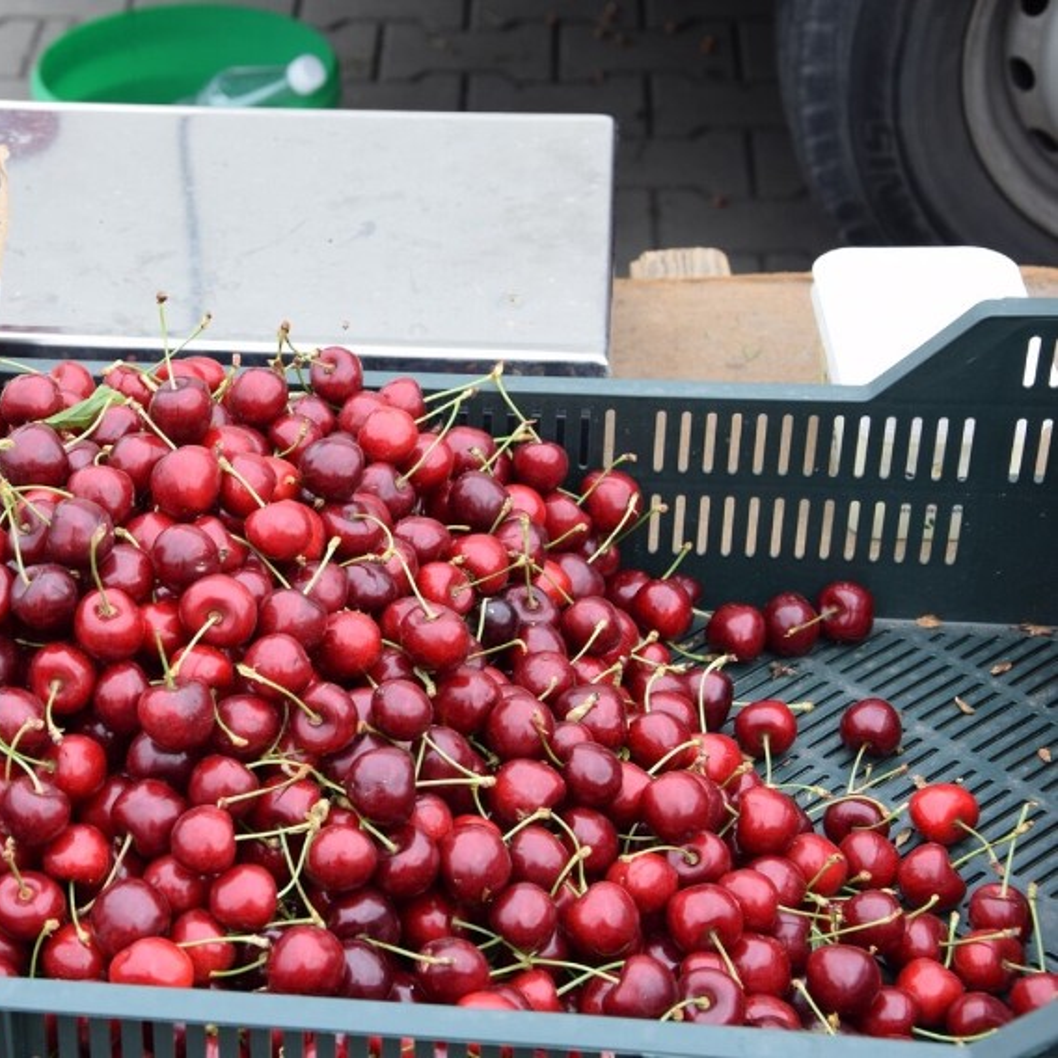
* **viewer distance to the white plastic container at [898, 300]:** 122 centimetres.
